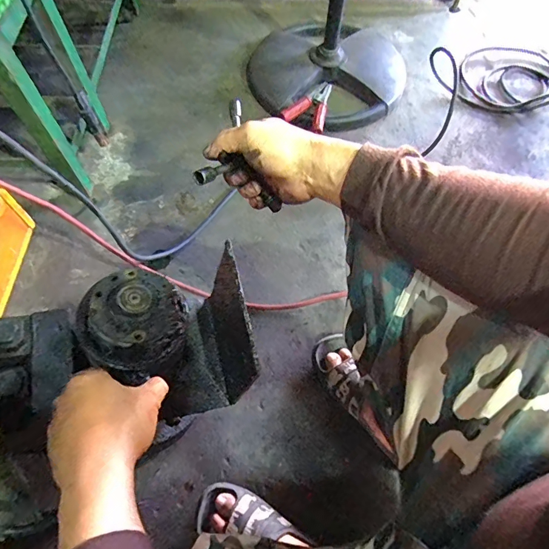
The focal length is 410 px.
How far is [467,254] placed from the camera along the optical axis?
323mm

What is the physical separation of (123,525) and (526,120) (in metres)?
1.230

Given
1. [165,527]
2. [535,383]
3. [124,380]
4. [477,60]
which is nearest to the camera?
[535,383]

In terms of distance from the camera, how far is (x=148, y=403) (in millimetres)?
359

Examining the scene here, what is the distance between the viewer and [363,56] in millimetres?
1130

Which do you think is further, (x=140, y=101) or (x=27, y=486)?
(x=140, y=101)

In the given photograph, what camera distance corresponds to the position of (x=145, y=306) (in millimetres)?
397

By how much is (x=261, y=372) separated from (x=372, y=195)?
0.511 meters

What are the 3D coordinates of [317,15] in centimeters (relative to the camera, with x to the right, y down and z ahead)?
(13.1, -78.5, 124.7)

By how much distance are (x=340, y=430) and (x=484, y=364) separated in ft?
1.392

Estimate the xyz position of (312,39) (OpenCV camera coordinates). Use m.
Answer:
(0.105, -0.651, 1.140)

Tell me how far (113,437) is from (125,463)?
0.022 m

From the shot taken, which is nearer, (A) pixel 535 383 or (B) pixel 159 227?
(A) pixel 535 383

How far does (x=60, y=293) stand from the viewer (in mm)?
853

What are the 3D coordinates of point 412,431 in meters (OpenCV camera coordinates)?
(0.132, 0.150, 0.393)

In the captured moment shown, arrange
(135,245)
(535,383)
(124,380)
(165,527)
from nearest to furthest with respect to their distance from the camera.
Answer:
(535,383)
(124,380)
(165,527)
(135,245)

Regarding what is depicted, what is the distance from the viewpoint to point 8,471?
1.270 ft

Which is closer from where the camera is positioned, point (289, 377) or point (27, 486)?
point (27, 486)

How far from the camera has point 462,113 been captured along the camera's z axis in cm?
106.6

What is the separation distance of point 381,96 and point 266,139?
2.623 feet

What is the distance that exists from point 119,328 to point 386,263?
0.264 metres

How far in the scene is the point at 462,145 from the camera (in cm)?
103.1

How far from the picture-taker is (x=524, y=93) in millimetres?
1128
